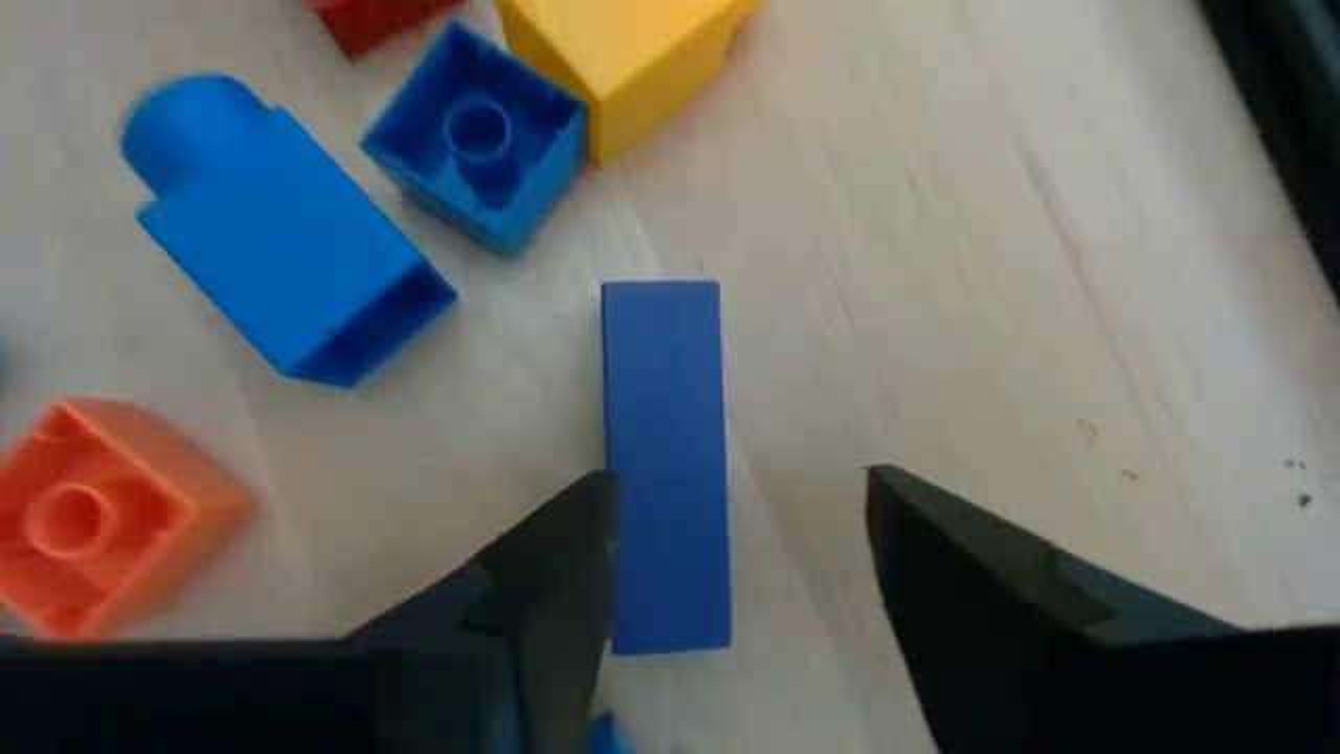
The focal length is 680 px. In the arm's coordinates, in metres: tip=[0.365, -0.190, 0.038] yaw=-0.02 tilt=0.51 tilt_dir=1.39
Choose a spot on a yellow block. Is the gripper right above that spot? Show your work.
Yellow block: at (616, 53)
Where the gripper would land: (715, 492)
Gap right in the picture ~ -0.022 m
Gap up in the picture ~ 0.080 m
Picture right, in the arm's axes = (cos(yaw), sin(yaw)) = (cos(-0.02), sin(-0.02)) = (1.000, -0.020)
Picture up, in the arm's axes = (-sin(yaw), cos(yaw)) = (0.020, 1.000)
Move = gap right * picture right + gap up * picture up = -0.022 * (1.000, -0.020) + 0.080 * (0.020, 1.000) = (-0.020, 0.080) m
Target = tip + move = (0.365, -0.190) + (-0.020, 0.080) = (0.345, -0.110) m
Length of the move = sqrt((-0.020)**2 + 0.080**2) = 0.082 m
Lined up (within 0.02 m)? 0.082 >= 0.02, so no
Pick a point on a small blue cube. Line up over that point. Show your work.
Small blue cube: at (474, 137)
Where the gripper would land: (715, 492)
Gap right in the picture ~ -0.049 m
Gap up in the picture ~ 0.069 m
Picture right, in the arm's axes = (cos(yaw), sin(yaw)) = (cos(-0.02), sin(-0.02)) = (1.000, -0.020)
Picture up, in the arm's axes = (-sin(yaw), cos(yaw)) = (0.020, 1.000)
Move = gap right * picture right + gap up * picture up = -0.049 * (1.000, -0.020) + 0.069 * (0.020, 1.000) = (-0.048, 0.070) m
Target = tip + move = (0.365, -0.190) + (-0.048, 0.070) = (0.317, -0.120) m
Length of the move = sqrt((-0.048)**2 + 0.070**2) = 0.085 m
Lined up before the move (within 0.02 m)? 0.085 >= 0.02, so no
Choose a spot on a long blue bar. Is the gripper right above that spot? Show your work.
Long blue bar: at (664, 451)
Where the gripper would land: (715, 492)
Gap right in the picture ~ -0.010 m
Gap up in the picture ~ 0.008 m
Picture right, in the arm's axes = (cos(yaw), sin(yaw)) = (cos(-0.02), sin(-0.02)) = (1.000, -0.020)
Picture up, in the arm's axes = (-sin(yaw), cos(yaw)) = (0.020, 1.000)
Move = gap right * picture right + gap up * picture up = -0.010 * (1.000, -0.020) + 0.008 * (0.020, 1.000) = (-0.010, 0.008) m
Target = tip + move = (0.365, -0.190) + (-0.010, 0.008) = (0.355, -0.182) m
Length of the move = sqrt((-0.010)**2 + 0.008**2) = 0.013 m
Lined up (within 0.02 m)? 0.013 < 0.02, so yes
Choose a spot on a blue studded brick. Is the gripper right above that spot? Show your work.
Blue studded brick: at (283, 218)
Where the gripper would land: (715, 492)
Gap right in the picture ~ -0.078 m
Gap up in the picture ~ 0.045 m
Picture right, in the arm's axes = (cos(yaw), sin(yaw)) = (cos(-0.02), sin(-0.02)) = (1.000, -0.020)
Picture up, in the arm's axes = (-sin(yaw), cos(yaw)) = (0.020, 1.000)
Move = gap right * picture right + gap up * picture up = -0.078 * (1.000, -0.020) + 0.045 * (0.020, 1.000) = (-0.077, 0.047) m
Target = tip + move = (0.365, -0.190) + (-0.077, 0.047) = (0.288, -0.143) m
Length of the move = sqrt((-0.077)**2 + 0.047**2) = 0.090 m
Lined up (within 0.02 m)? 0.090 >= 0.02, so no
